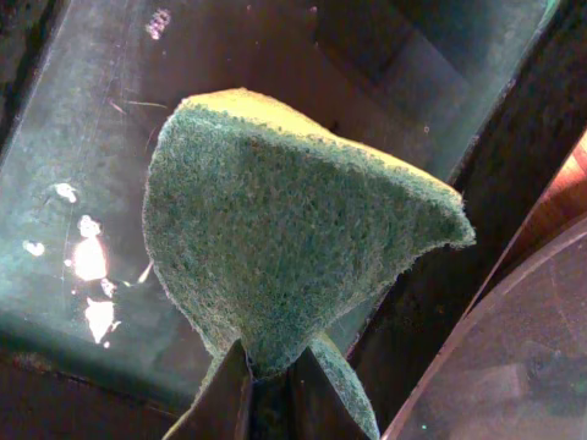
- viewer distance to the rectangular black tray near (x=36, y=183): 15 centimetres
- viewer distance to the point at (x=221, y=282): 9 centimetres
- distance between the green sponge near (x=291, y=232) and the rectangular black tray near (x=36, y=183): 12 centimetres
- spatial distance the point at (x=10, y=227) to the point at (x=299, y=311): 13 centimetres
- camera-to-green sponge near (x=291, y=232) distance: 8 centimetres
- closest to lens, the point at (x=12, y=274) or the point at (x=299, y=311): The point at (x=299, y=311)
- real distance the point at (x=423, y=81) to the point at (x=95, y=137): 14 centimetres
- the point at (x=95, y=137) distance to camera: 15 centimetres
